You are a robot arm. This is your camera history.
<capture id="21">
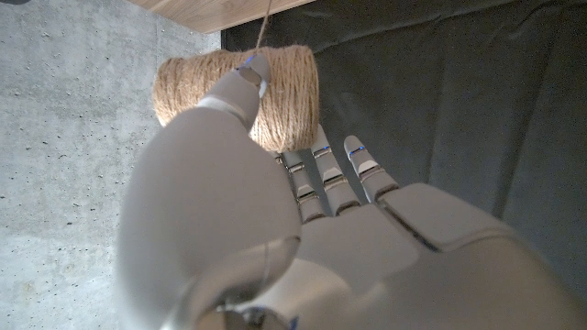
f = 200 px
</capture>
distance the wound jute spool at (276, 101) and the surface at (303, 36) Approx. 45.6cm
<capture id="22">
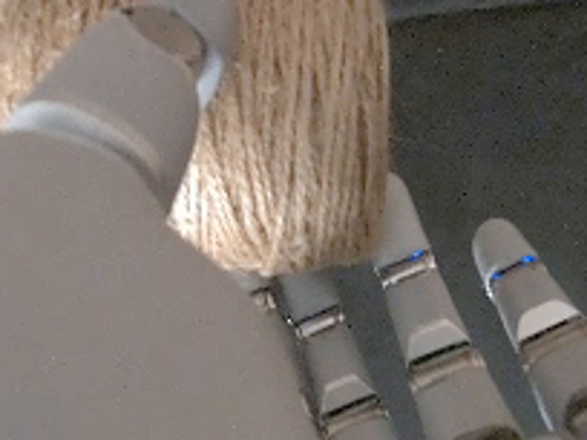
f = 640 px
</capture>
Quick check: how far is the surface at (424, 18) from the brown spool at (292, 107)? Approx. 32.4cm
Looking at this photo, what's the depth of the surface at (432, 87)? Approx. 41.7cm
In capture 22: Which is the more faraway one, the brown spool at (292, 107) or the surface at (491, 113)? The surface at (491, 113)
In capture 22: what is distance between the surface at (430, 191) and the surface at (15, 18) Approx. 30.9cm
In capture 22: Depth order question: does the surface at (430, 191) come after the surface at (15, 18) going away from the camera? Yep
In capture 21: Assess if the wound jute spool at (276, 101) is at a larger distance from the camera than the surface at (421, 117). Nope
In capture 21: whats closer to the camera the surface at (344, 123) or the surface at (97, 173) The surface at (344, 123)
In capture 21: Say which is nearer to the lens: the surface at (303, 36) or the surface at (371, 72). The surface at (371, 72)
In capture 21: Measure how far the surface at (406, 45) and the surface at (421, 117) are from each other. Approx. 11.5cm
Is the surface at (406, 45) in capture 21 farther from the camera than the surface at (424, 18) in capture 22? Nope
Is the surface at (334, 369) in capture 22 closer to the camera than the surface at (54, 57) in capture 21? Yep
